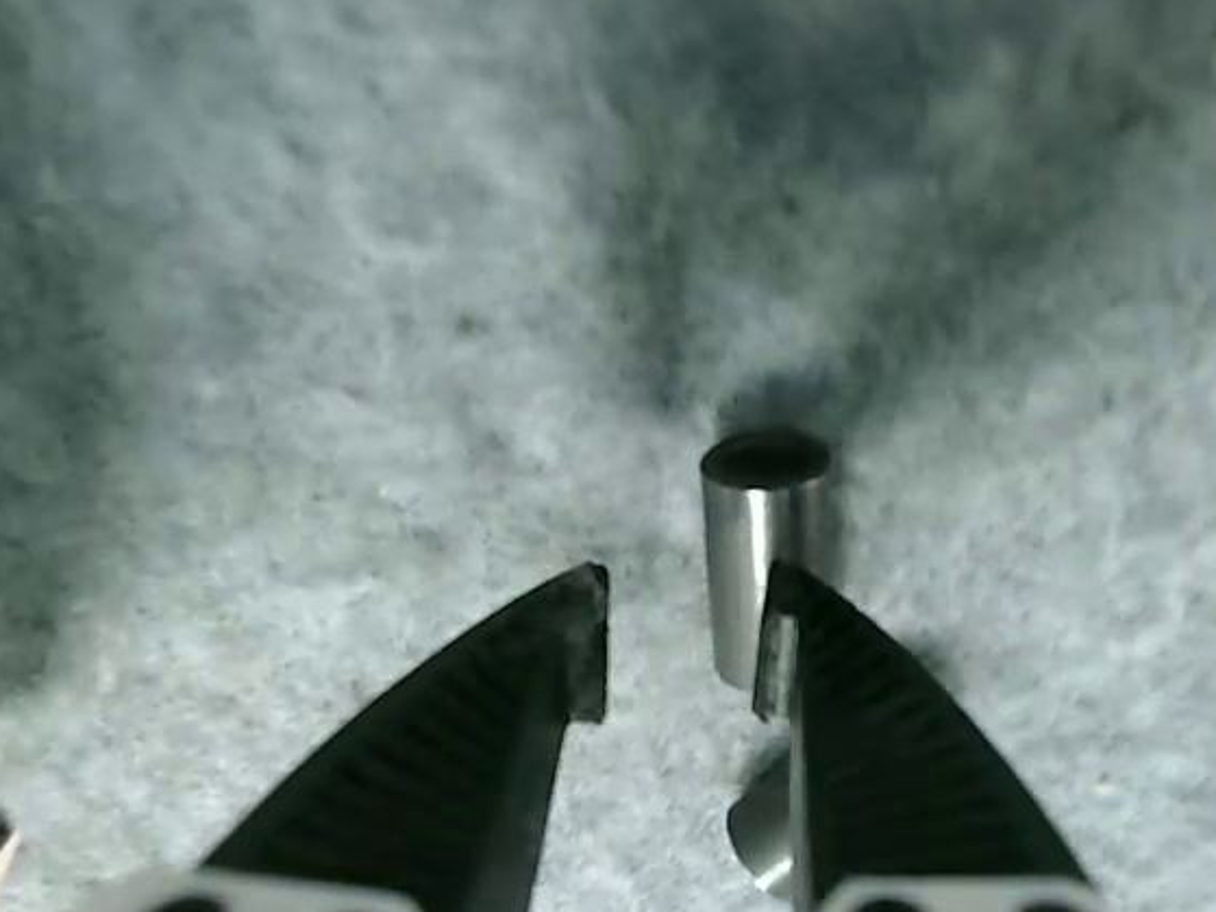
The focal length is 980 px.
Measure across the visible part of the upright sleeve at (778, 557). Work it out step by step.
Physical span ≈ 1.9 cm
Edges: (708, 562), (834, 554)
Span in the image = √((834 − 708)² + (562 − 554)²) = 126 px
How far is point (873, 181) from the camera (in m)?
0.13
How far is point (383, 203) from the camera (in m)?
0.12
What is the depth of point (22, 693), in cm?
14.8
